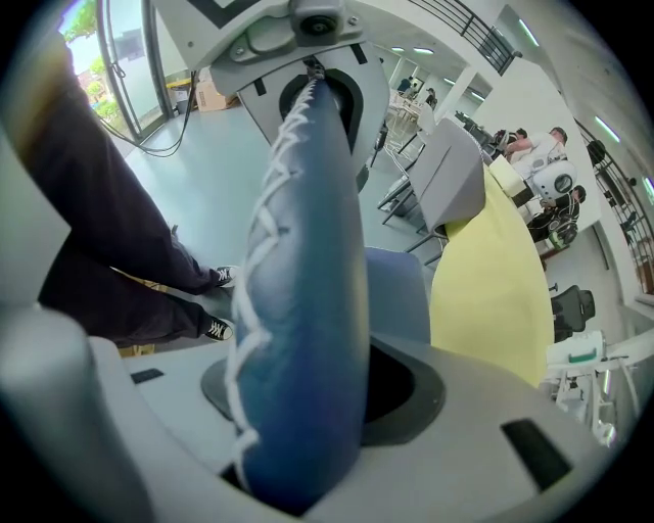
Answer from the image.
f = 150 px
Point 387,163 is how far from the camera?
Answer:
1642 millimetres
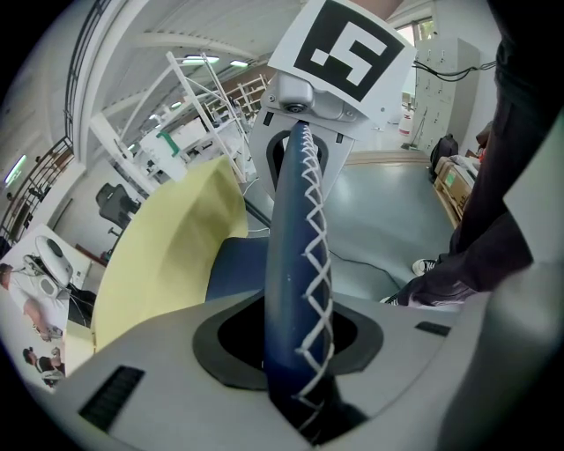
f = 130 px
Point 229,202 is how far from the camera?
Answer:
433 millimetres
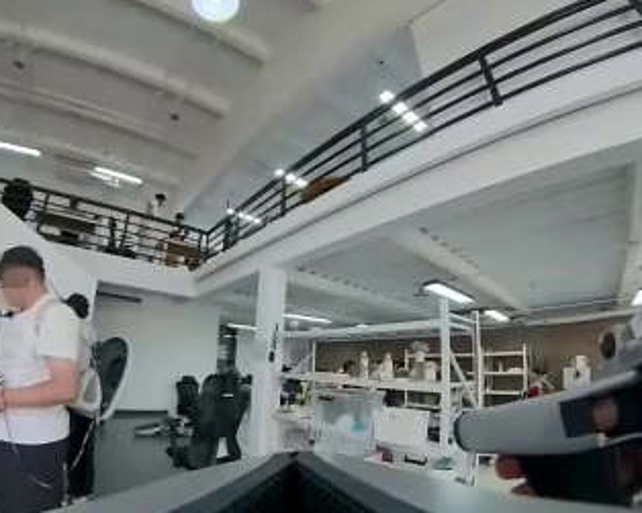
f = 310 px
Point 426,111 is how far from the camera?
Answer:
2784 millimetres
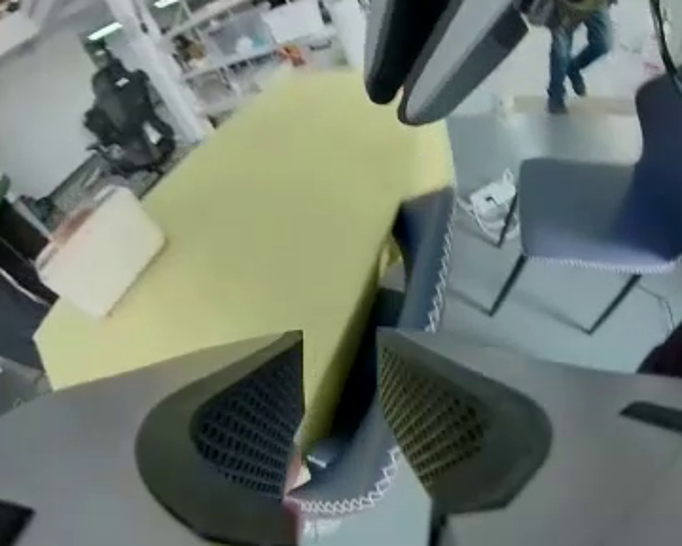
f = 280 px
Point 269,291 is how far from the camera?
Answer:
386 millimetres
